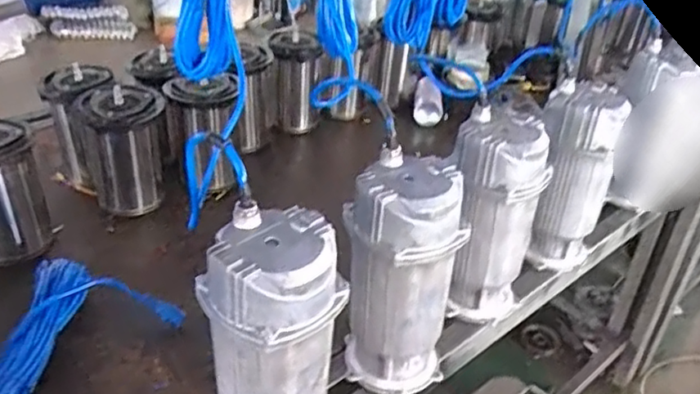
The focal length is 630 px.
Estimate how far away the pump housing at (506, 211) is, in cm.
91.5
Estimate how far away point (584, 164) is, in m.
0.978
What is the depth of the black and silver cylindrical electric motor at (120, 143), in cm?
113.0
